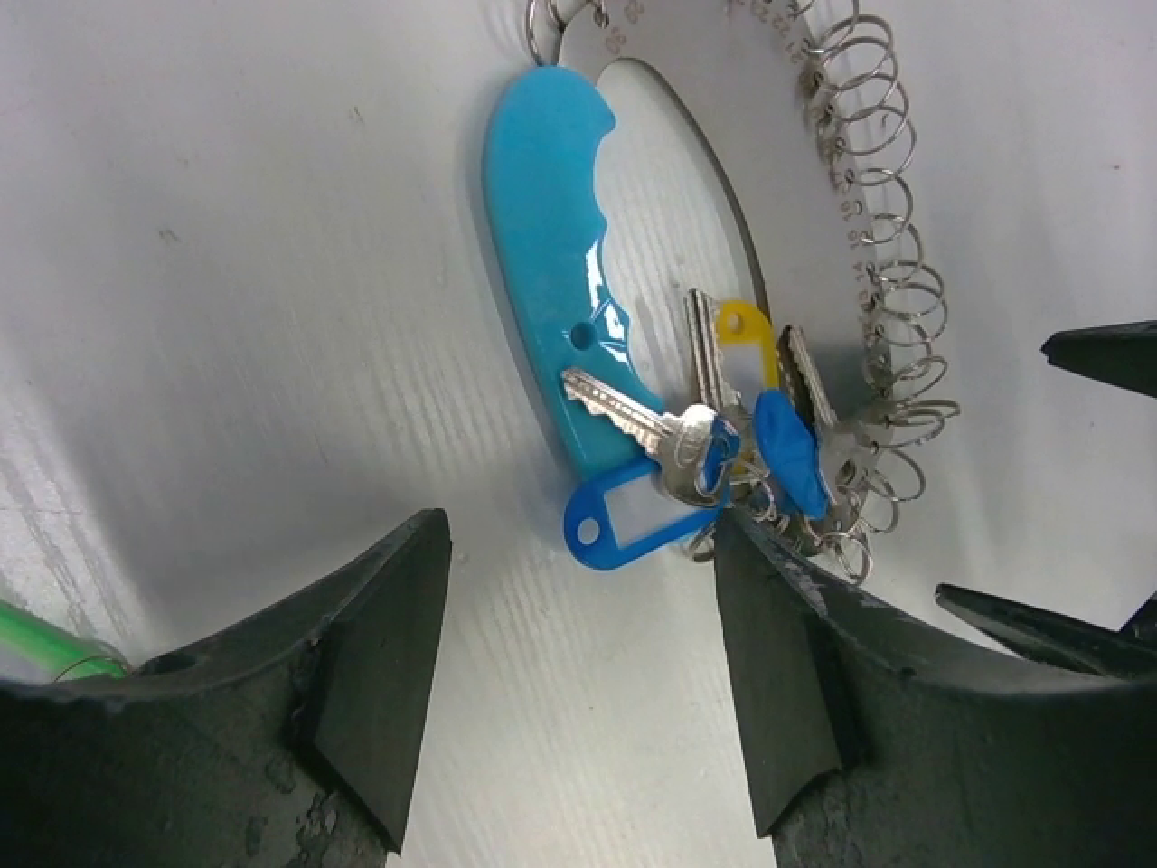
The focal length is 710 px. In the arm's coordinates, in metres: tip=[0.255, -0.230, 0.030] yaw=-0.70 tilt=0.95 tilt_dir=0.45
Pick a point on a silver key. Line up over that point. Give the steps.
Silver key: at (677, 442)
Spot straight below the gripper: (536, 511)
Offset right in the picture ≈ 0.033 m
Offset up in the picture ≈ 0.015 m
Picture right, in the arm's axes = (cos(yaw), sin(yaw)) = (cos(-0.70), sin(-0.70)) = (0.765, -0.644)
Picture up, in the arm's axes = (-sin(yaw), cos(yaw)) = (0.644, 0.765)
Move = offset right * picture right + offset up * picture up = 0.033 * (0.765, -0.644) + 0.015 * (0.644, 0.765) = (0.035, -0.010) m
New position = tip + move = (0.255, -0.230) + (0.035, -0.010) = (0.290, -0.240) m
Length of the move = sqrt(0.035^2 + (-0.010)^2) = 0.036 m
Lined up to begin with (within 0.02 m)? 0.036 >= 0.02, so no
